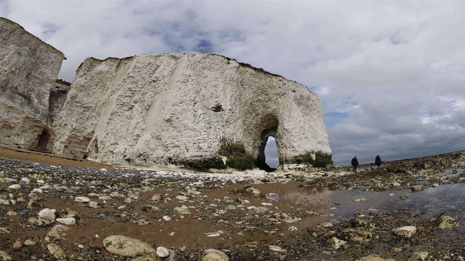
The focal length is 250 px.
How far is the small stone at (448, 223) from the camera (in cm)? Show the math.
Endpoints: (439, 222), (458, 224)
True size: about 34.6 cm
Size in pixels = sqrt((458 - 439)^2 + (224 - 222)^2) = 19 px
Depth = focal length * true size / size in pixels = 250 * 34.6 / 19 = 455.3 cm
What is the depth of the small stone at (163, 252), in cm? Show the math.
Endpoints: (155, 252), (169, 252)
True size: about 20.7 cm
Size in pixels = 169 - 155 = 14 px
Depth = focal length * true size / size in pixels = 250 * 20.7 / 14 = 369.6 cm
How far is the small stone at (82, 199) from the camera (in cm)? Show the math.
Endpoints: (74, 198), (90, 200)
True size: about 34.9 cm
Size in pixels = sqrt((90 - 74)^2 + (200 - 198)^2) = 16 px
Depth = focal length * true size / size in pixels = 250 * 34.9 / 16 = 545.3 cm
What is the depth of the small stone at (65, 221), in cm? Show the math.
Endpoints: (55, 220), (75, 219)
True size: about 34.3 cm
Size in pixels = sqrt((75 - 55)^2 + (220 - 219)^2) = 20 px
Depth = focal length * true size / size in pixels = 250 * 34.3 / 20 = 428.8 cm
